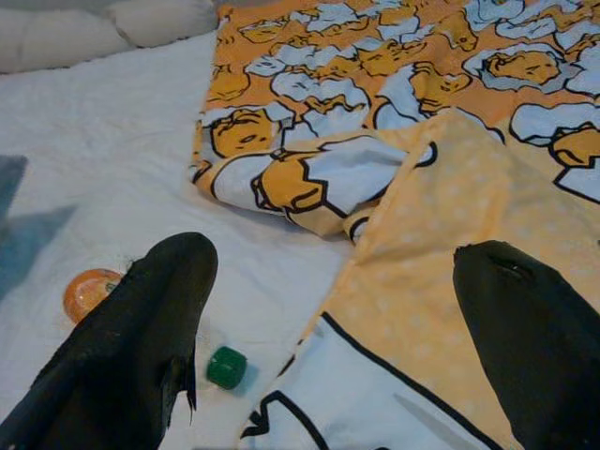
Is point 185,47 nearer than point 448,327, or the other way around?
point 448,327

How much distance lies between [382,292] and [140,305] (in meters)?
0.294

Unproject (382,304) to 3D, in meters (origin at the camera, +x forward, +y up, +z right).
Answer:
(0.334, -0.064, 0.068)

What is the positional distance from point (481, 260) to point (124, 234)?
46.7 cm

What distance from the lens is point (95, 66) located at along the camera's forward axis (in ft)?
3.227

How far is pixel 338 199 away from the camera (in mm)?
385

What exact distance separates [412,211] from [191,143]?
0.402m

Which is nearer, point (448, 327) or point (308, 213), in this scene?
point (448, 327)

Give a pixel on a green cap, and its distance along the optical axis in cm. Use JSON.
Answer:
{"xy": [227, 367], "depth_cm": 29.5}

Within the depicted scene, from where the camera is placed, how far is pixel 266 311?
1.184 feet

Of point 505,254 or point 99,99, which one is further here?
point 99,99

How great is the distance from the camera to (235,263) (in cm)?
41.3

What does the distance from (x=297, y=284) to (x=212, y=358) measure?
11.3 cm

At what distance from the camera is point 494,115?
0.526 metres

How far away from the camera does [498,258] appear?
85mm

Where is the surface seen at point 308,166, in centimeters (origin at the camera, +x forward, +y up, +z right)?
(40.9, 6.6, 0.6)

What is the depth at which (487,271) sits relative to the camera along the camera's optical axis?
86 mm

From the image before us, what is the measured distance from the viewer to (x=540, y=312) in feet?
0.227
